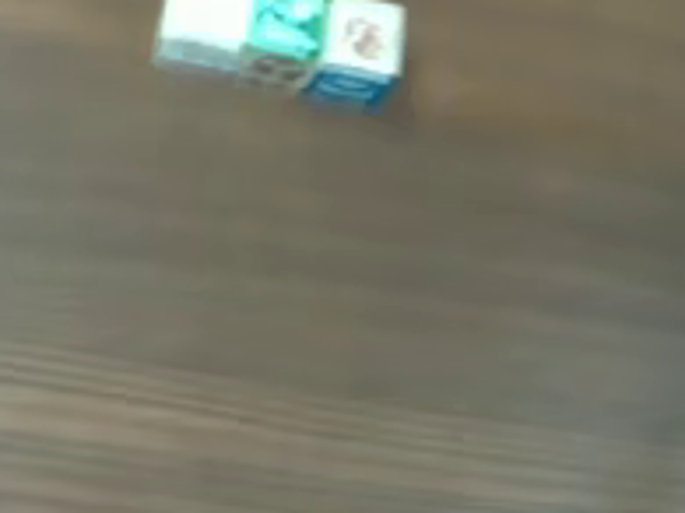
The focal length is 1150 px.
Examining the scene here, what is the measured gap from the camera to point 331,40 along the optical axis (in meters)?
0.440

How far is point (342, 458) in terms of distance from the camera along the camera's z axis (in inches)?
16.88

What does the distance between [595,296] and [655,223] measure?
0.152 ft

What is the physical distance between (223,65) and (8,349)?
0.135 meters

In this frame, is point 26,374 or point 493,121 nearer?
point 26,374

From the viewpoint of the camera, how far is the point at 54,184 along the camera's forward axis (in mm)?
425

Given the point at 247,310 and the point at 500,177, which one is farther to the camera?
the point at 500,177

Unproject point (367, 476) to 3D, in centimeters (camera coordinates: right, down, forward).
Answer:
(0.9, 8.2, 42.9)

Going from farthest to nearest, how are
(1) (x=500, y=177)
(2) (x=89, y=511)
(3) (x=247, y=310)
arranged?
(1) (x=500, y=177)
(3) (x=247, y=310)
(2) (x=89, y=511)

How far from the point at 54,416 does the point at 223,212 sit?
0.324 feet

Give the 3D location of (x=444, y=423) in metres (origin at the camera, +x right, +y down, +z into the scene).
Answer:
(0.039, 0.064, 0.443)

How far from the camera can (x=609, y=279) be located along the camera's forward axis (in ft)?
1.568

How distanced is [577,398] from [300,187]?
0.460 feet

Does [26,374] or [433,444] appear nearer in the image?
[26,374]

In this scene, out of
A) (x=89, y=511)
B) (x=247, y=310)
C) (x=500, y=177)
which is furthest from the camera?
(x=500, y=177)

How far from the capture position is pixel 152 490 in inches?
16.06

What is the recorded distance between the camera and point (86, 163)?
0.431 metres

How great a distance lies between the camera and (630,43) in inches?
20.11

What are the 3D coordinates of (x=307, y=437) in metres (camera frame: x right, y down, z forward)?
(-0.013, 0.067, 0.427)

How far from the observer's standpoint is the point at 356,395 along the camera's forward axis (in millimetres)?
436

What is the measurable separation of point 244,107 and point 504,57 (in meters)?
0.118

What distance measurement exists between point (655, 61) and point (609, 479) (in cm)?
18.9

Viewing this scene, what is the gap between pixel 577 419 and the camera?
1.503ft
